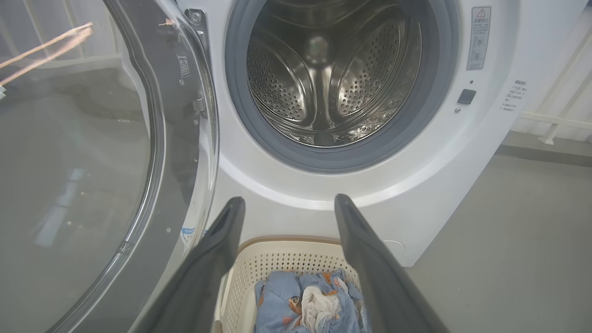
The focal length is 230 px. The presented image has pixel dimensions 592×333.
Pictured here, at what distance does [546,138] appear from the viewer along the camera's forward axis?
1208mm

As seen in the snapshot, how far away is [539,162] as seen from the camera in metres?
1.199

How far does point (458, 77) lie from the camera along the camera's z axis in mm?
326

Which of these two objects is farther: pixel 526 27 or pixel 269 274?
pixel 269 274

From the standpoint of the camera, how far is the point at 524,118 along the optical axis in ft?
4.109

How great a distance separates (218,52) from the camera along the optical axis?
29.8cm

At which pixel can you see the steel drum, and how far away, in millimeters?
(323,83), 620 millimeters

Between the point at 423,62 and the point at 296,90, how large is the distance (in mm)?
351

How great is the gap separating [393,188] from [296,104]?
0.343 m

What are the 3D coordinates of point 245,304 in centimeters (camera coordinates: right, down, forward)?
(-9.8, 28.9, 45.5)

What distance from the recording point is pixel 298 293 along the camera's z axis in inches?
17.86

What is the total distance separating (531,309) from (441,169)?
501 millimetres

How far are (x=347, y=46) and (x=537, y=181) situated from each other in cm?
118.8

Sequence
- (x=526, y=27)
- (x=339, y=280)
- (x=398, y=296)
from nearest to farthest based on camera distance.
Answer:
(x=398, y=296) < (x=526, y=27) < (x=339, y=280)

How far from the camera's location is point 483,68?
1.043ft

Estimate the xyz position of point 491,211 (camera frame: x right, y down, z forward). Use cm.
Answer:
(73.5, 18.9, 83.1)

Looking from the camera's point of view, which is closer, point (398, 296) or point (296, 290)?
point (398, 296)

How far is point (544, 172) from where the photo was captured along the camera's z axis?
3.676ft
